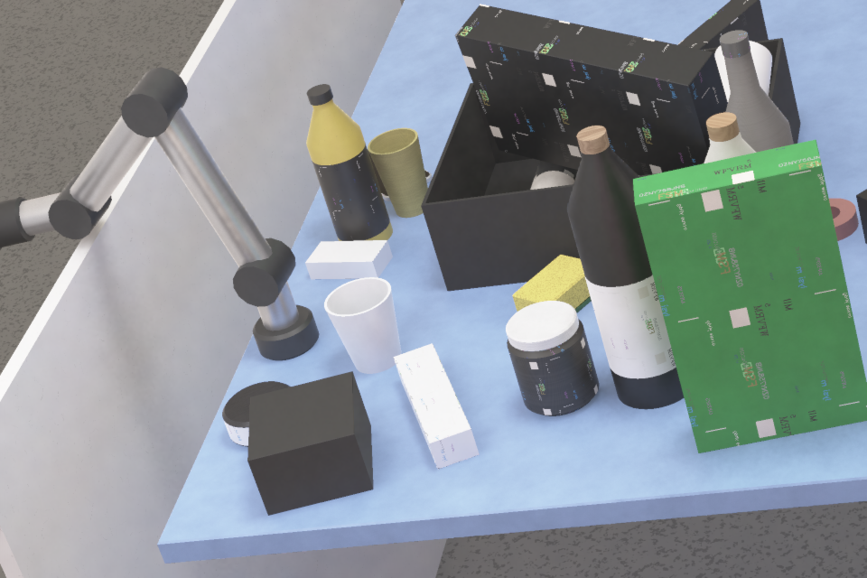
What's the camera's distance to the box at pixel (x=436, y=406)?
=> 2.49m
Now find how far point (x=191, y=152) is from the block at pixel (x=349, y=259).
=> 0.30m
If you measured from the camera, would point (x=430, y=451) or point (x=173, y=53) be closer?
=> Point (x=430, y=451)
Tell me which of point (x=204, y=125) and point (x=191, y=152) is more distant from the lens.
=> Point (x=204, y=125)
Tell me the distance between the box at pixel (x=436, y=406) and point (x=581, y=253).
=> 0.25m
